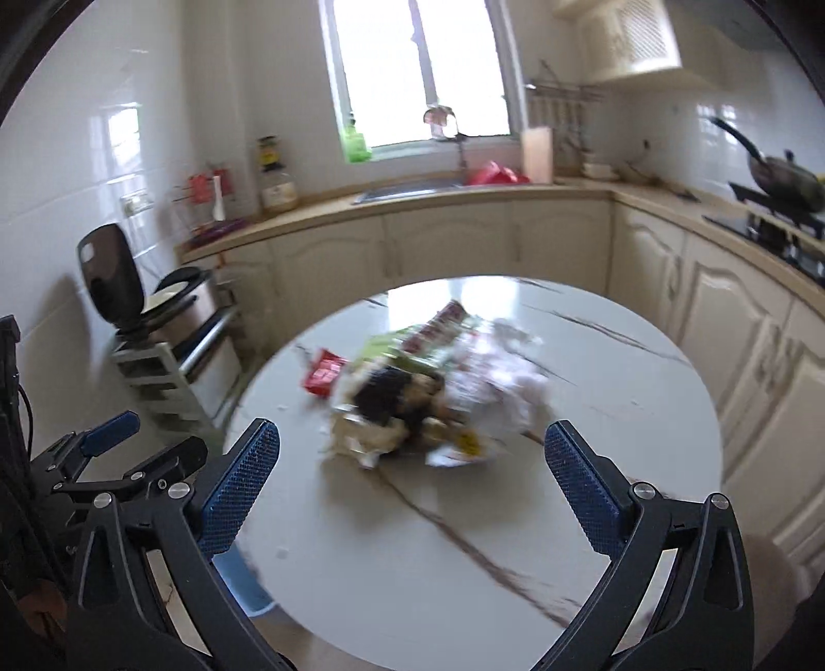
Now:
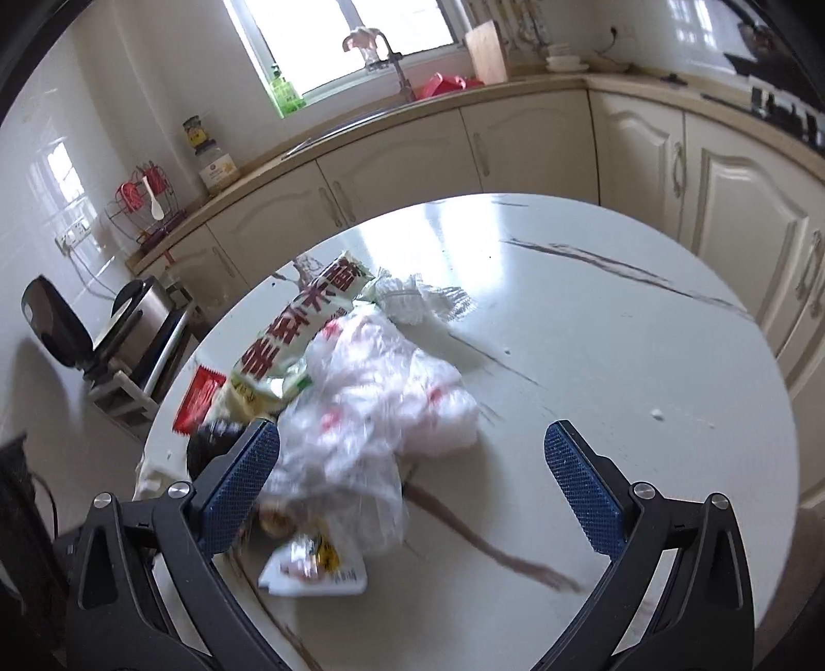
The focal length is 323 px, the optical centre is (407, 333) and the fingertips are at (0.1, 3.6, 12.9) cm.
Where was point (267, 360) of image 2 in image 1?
[419, 346]
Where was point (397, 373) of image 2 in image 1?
[511, 361]
